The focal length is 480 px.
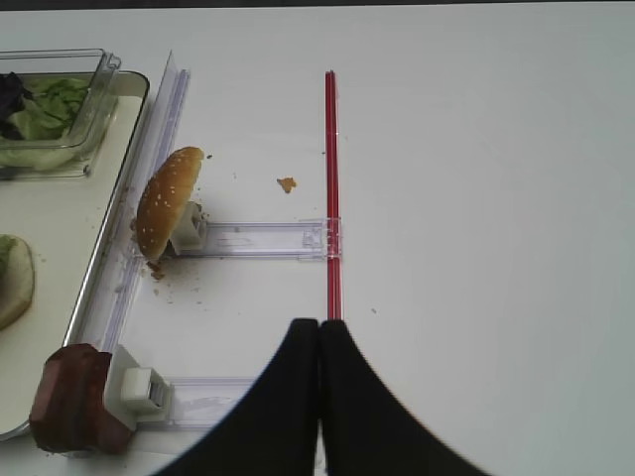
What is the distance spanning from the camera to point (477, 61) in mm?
550

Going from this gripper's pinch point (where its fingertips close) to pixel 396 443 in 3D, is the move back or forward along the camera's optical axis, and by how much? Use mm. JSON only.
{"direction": "back", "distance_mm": 51}

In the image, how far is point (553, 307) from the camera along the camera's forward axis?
368 mm

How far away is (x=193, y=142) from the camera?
1.581 feet

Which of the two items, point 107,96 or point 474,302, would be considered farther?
point 107,96

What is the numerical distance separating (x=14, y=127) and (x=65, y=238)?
0.140m

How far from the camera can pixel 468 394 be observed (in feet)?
1.085

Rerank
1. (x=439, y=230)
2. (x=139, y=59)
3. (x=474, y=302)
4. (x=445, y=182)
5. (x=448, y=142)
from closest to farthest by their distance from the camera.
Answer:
1. (x=474, y=302)
2. (x=439, y=230)
3. (x=445, y=182)
4. (x=448, y=142)
5. (x=139, y=59)

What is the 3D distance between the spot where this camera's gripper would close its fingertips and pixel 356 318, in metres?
0.251

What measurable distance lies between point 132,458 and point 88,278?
0.452 feet

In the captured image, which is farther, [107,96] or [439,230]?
[107,96]

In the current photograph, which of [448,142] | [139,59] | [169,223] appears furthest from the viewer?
[139,59]

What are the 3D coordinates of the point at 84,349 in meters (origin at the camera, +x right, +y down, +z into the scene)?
(-0.145, 0.078, 0.301)

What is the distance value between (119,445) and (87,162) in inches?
10.67

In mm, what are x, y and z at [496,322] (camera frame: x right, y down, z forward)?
(131, 74, 362)

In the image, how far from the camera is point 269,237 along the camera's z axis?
1.350 ft

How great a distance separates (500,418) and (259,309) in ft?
0.602

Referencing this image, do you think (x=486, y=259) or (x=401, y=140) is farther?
(x=401, y=140)

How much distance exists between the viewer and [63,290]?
0.382 metres

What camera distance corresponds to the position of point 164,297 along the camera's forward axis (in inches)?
14.91

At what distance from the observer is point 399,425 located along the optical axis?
0.240ft

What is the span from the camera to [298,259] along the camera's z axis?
397 millimetres

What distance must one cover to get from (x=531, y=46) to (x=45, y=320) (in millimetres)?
566

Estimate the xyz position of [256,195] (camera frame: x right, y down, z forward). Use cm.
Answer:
(-5.8, -2.5, 43.9)

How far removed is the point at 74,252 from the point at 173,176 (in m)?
0.130

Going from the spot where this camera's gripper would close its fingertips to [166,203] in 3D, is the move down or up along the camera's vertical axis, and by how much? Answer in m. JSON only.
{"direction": "up", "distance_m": 0.046}

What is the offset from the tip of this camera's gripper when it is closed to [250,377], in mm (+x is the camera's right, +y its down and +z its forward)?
(-49, 75, 221)
